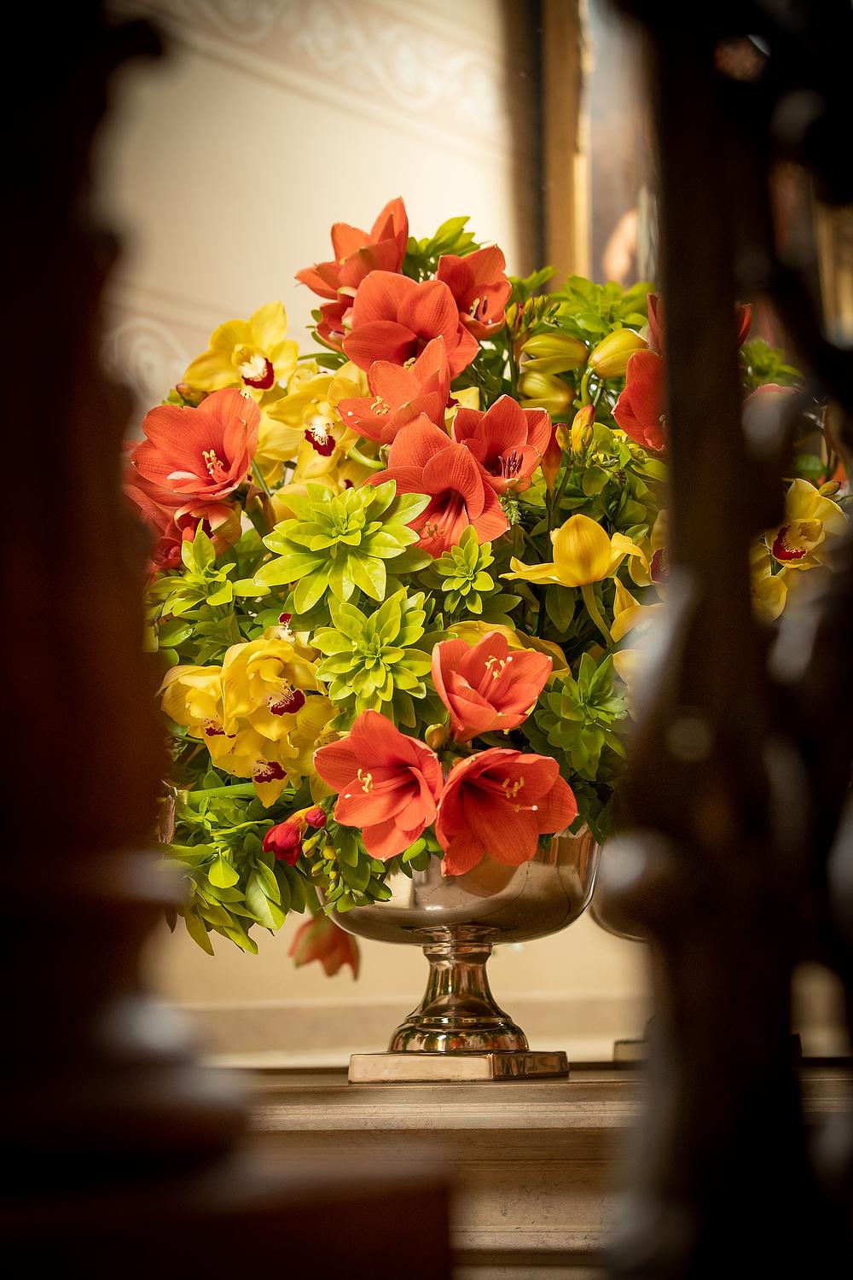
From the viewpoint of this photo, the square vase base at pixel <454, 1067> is 184 cm away.
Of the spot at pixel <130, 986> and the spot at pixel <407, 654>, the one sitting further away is the spot at pixel <407, 654>.
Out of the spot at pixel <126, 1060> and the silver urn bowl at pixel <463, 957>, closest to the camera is the spot at pixel <126, 1060>.
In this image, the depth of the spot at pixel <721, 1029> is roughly 116 cm.
